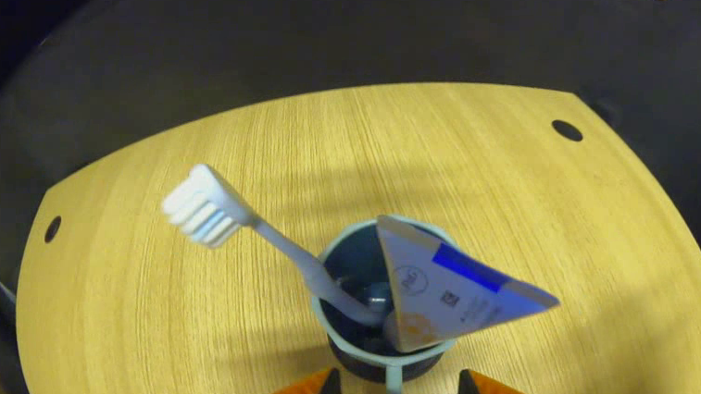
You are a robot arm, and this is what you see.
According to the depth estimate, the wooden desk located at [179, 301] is 8.9 inches from the camera.
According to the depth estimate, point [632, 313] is 6.7 inches from the camera.
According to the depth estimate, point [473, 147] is 12.1 inches from the camera.
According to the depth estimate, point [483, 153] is 11.9 inches from the camera.
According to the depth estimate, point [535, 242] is 9.1 inches from the camera.
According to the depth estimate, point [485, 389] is 3.4 inches from the camera.
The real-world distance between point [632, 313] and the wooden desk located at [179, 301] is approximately 17.5 inches.
